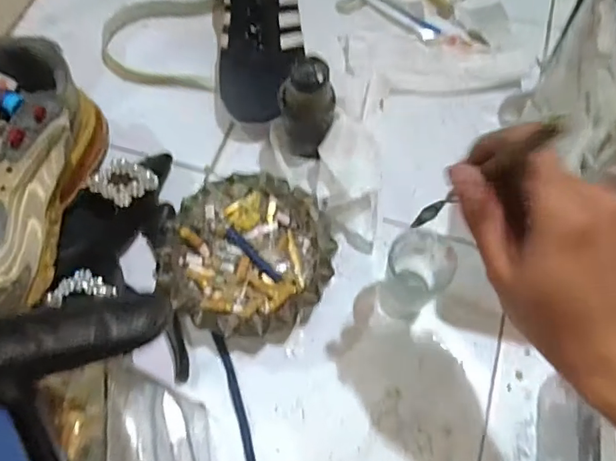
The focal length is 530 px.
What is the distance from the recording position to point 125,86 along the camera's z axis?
0.573 metres

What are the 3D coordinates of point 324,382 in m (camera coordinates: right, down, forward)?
(0.013, 0.126, 0.434)

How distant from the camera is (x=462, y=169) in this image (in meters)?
0.266

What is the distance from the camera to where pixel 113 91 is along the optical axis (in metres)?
0.565

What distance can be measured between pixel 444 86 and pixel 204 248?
1.011ft

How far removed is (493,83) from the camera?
22.23 inches

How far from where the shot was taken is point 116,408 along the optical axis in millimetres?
213

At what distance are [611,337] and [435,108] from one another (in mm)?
364

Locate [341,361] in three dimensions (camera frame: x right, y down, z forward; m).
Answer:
(0.028, 0.110, 0.441)

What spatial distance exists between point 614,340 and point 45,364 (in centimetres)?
23.8

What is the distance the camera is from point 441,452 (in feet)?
1.351

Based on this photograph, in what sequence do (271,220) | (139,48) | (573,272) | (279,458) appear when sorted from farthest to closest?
(139,48) → (271,220) → (279,458) → (573,272)

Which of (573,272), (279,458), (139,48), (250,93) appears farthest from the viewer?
(139,48)

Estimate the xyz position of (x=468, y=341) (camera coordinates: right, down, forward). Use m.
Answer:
(0.136, 0.094, 0.446)

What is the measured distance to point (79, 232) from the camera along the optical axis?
46.8 centimetres

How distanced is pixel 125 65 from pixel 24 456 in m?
0.502

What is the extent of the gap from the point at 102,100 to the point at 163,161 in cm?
11.1

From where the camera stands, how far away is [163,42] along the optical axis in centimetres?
60.3

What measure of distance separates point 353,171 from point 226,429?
0.788 feet

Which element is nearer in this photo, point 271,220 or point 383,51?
point 271,220

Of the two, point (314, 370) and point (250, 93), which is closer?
point (314, 370)

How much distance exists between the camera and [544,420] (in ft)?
1.366

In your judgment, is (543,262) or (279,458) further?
(279,458)
